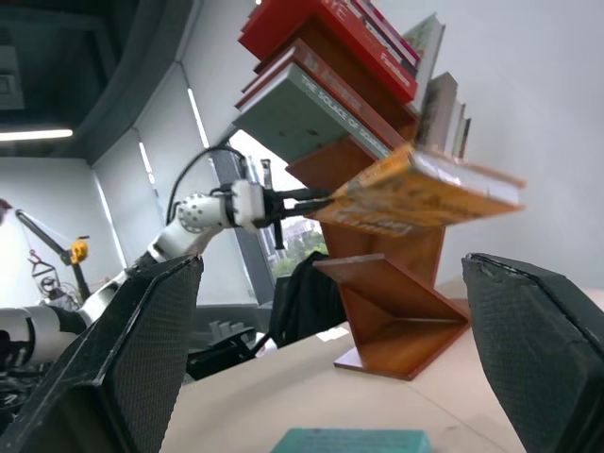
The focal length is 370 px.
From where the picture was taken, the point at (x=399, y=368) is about 0.490 m away.
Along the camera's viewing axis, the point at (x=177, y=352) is 0.082 m out.
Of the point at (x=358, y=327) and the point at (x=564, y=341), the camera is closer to the point at (x=564, y=341).
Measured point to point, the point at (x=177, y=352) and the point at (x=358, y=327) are 0.579 m apart.
